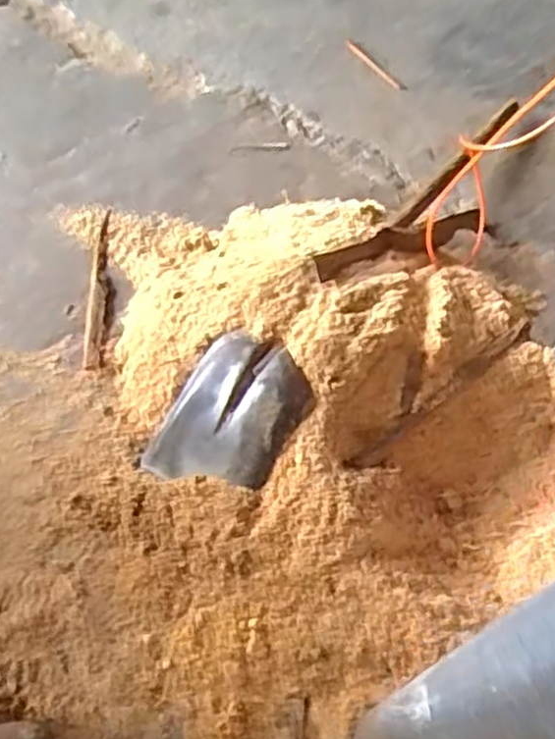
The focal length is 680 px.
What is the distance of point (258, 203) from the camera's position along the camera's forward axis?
1.760 metres

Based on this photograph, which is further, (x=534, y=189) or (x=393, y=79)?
(x=393, y=79)

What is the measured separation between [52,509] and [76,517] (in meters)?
0.049

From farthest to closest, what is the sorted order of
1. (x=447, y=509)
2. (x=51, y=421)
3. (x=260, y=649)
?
(x=51, y=421) → (x=447, y=509) → (x=260, y=649)

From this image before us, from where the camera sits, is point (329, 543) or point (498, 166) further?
point (498, 166)

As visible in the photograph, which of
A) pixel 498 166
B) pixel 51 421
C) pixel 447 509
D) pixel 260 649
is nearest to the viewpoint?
pixel 260 649

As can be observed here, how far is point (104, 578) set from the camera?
1220 mm

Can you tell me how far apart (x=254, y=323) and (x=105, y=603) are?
1.941 feet

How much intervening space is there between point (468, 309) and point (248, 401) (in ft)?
1.528

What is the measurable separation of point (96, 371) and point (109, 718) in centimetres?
70.5

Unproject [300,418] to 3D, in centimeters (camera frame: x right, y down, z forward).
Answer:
(4.0, 9.3, 121.5)

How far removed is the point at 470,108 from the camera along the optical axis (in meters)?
1.759

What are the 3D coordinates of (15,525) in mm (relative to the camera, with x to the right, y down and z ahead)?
(-508, 306, 1279)

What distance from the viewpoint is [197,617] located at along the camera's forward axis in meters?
1.164

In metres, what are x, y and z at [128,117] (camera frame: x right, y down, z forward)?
(-0.401, -0.661, 1.925)

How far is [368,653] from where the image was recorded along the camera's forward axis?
3.567 ft

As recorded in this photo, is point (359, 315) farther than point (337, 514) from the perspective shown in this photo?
Yes

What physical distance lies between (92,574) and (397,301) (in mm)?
766

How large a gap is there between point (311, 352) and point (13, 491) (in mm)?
651

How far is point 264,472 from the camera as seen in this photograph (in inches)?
48.17

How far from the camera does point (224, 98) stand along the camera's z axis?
6.063 feet

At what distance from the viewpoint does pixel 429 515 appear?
123.2 centimetres

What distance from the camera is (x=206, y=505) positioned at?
1228 mm
